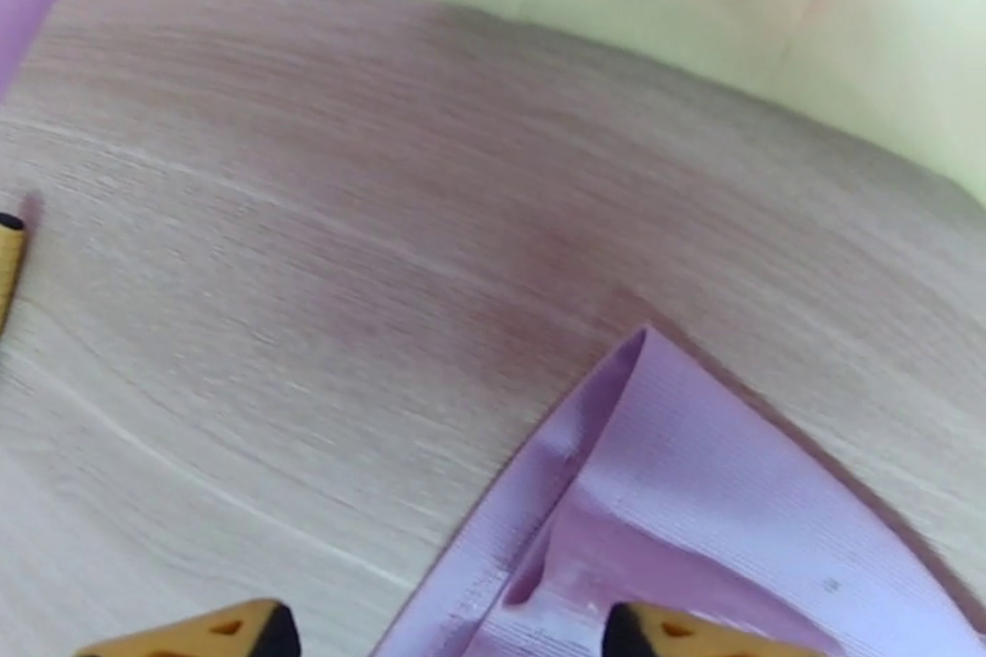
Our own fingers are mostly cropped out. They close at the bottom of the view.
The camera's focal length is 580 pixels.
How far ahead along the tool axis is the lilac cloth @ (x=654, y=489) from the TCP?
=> About 0.059 m.
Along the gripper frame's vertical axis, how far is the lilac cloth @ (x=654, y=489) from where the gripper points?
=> The TCP, moving up or down in the end effector's frame to center on the lilac cloth @ (x=654, y=489), needs to go 0.022 m down.
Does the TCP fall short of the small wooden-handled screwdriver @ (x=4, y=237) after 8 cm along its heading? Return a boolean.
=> True
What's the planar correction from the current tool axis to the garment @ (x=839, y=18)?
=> To line the gripper up with the garment @ (x=839, y=18) in its own frame, it should move 0.116 m to the right and 0.117 m up.
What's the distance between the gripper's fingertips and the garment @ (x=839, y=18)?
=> It's 0.188 m.
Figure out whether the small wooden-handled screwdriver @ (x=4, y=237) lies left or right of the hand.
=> Left, no doubt.
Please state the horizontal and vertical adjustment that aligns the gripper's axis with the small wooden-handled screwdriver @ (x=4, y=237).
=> It's 0.182 m to the left and 0.041 m up.
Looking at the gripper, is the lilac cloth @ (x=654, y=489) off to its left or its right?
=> Right for the lilac cloth @ (x=654, y=489).
